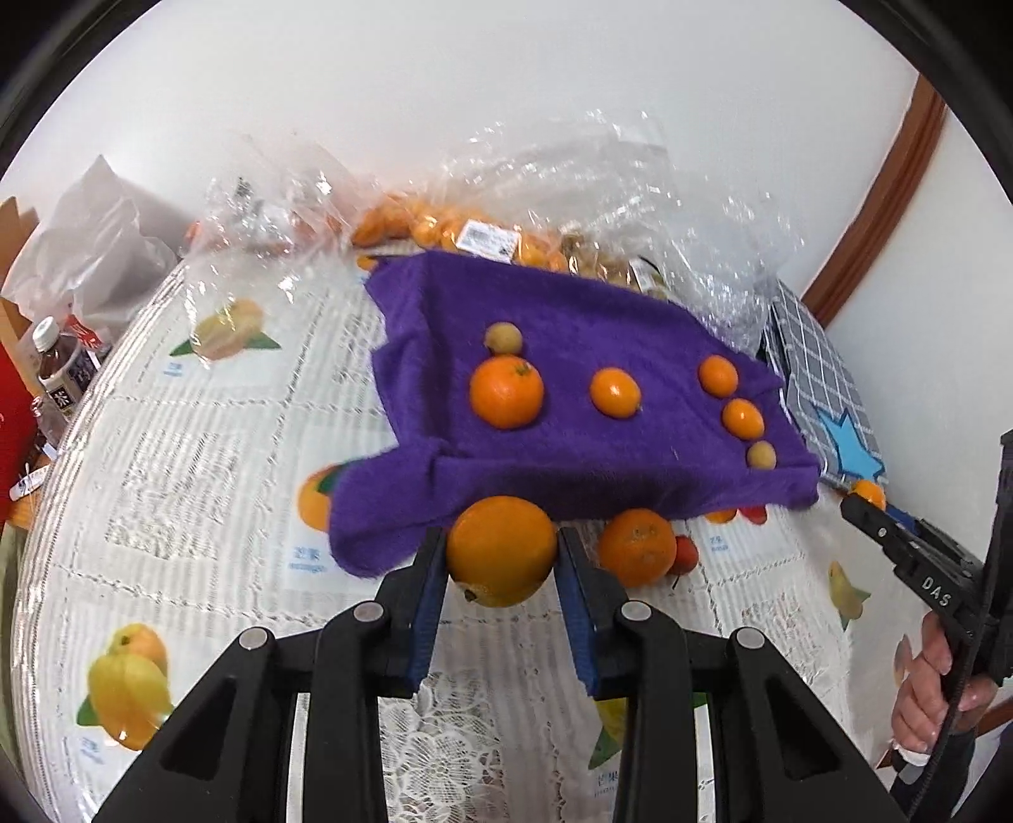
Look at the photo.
Is the gripper opening of 1.3 centimeters too narrow to fit around the large orange at 501,547?
[1] No
[2] Yes
2
The purple towel at 416,361 is the target. Does the large orange at 501,547 need to go farther from the camera or closer to it to reach it? Pick one.
[1] farther
[2] closer
1
Thinking about the large orange at 501,547, would the tangerine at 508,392 need to go farther away from the camera or closer to the camera to end up in the same spot?
[1] farther
[2] closer
2
Would the tangerine turn out too wide for fingers spreading to 2 centimeters?
[1] No
[2] Yes
2
Which vertical direction in the frame gets the large orange at 501,547 over to the purple towel at 416,361?
[1] down
[2] up
2
